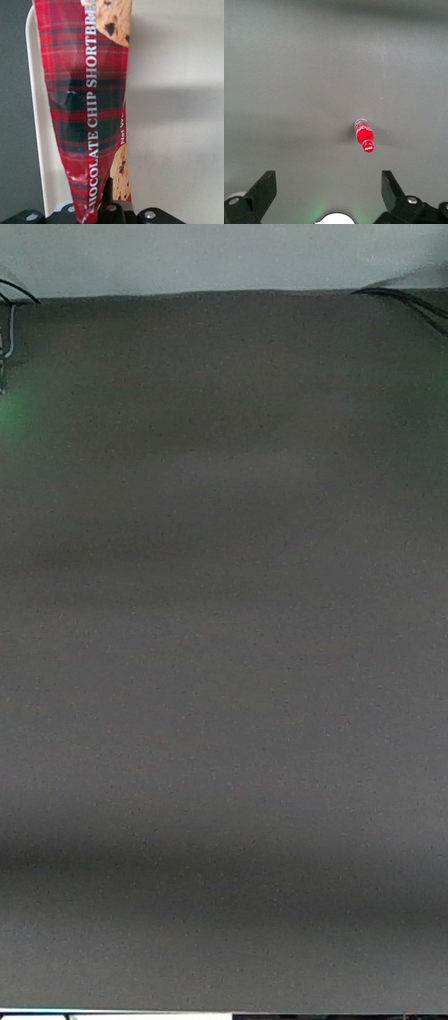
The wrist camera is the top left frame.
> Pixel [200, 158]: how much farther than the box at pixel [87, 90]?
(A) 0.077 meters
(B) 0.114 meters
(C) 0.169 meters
B
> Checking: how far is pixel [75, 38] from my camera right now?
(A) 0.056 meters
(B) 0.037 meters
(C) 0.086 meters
C
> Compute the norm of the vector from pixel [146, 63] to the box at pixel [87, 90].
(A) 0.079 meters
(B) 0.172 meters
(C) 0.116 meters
C
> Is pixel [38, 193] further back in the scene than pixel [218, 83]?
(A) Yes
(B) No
A
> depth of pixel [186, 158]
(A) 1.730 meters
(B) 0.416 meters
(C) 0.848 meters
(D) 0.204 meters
D
